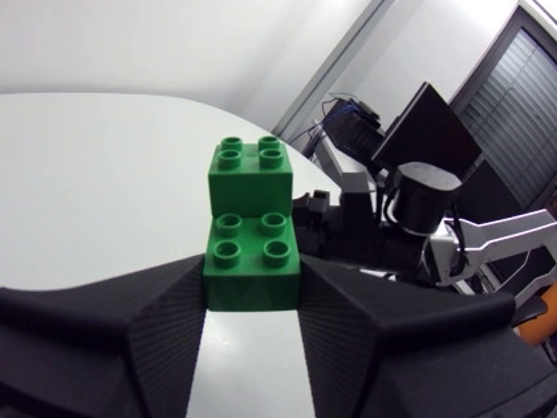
Operator: Tell me the distance between the camera and the point at (320, 21).
Robot: 41.0 in
Operator: How far away from the viewer does the point at (92, 65) sit?
Robot: 20.6 in
Operator: is the point at (200, 4) behind the point at (222, 287) depth-wise
Robot: yes
Operator: Would the point at (440, 8) be more than 100 in from the camera in this shot?
Robot: no
Operator: Not the pixel distance, the real one: how far is the point at (440, 8) from the point at (222, 287)?
Robot: 96.1 in
Operator: depth check: the point at (61, 199) vs the point at (368, 232), which is farther
Robot: the point at (61, 199)
